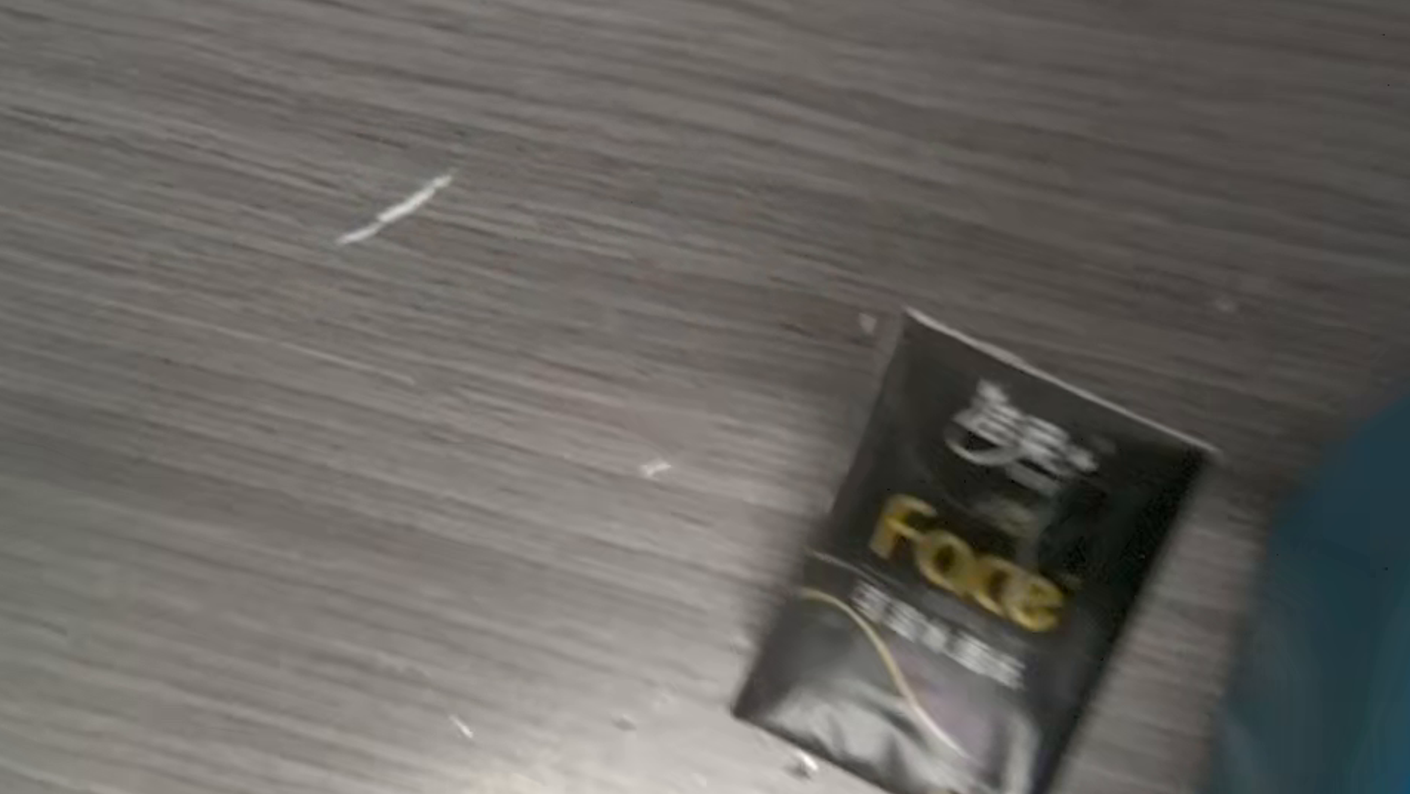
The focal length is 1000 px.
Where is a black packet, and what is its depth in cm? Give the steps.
Pixel: (1013, 489)
Edges: (876, 783), (1057, 380)
Apparent size = √((1057 − 876)² + (783 − 380)²) = 442 px
True size ≈ 6.1 cm
Depth = focal length × true size / apparent size = 1000 × 6.1 / 442 = 13.8 cm
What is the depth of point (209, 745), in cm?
18.6
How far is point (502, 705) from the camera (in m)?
0.177
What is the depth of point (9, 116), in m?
0.182
